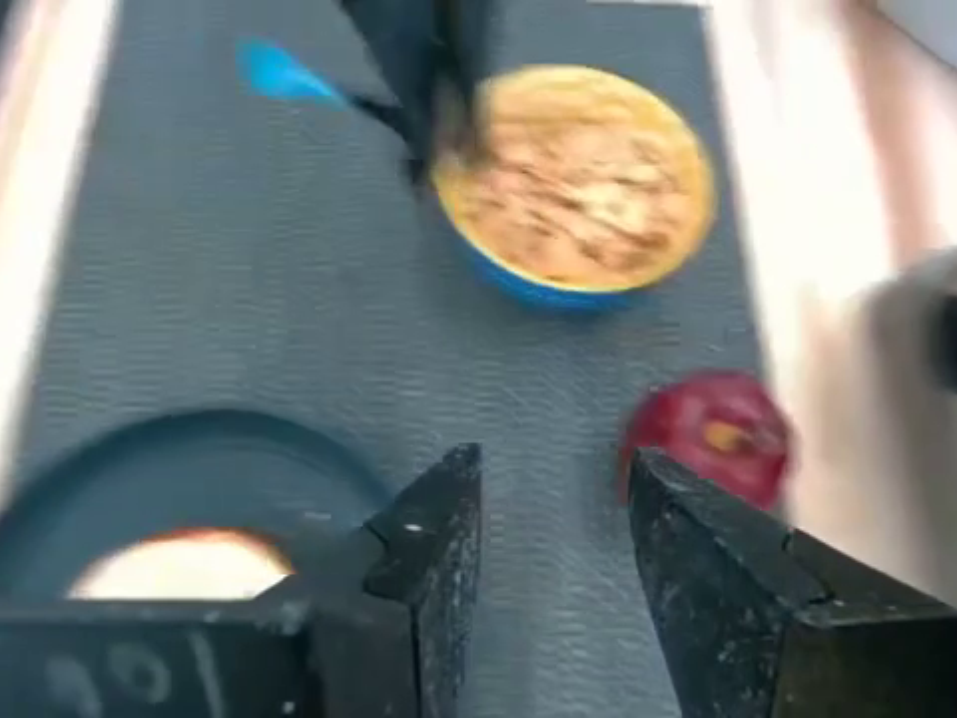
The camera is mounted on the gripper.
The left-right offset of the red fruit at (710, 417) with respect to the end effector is 6.6 centimeters right.
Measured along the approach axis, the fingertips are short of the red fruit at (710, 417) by 11.9 centimeters.
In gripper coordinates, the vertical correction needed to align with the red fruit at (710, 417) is 4.6 centimeters down.
